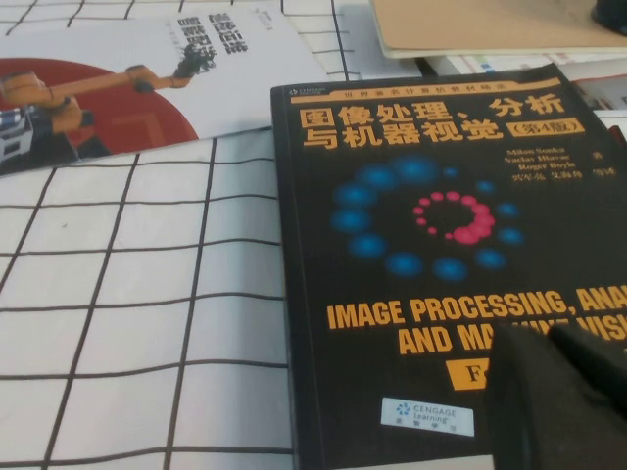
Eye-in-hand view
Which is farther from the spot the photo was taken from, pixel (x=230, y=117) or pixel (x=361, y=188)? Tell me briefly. Pixel (x=230, y=117), I'd say.
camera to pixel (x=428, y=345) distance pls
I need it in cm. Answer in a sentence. Its depth is about 23.0 centimeters.
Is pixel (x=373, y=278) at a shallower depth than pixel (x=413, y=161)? yes
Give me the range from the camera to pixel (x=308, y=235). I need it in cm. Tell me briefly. Somewhere near 27.9 centimeters.
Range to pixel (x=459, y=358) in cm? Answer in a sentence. It's about 22.5 centimeters away.
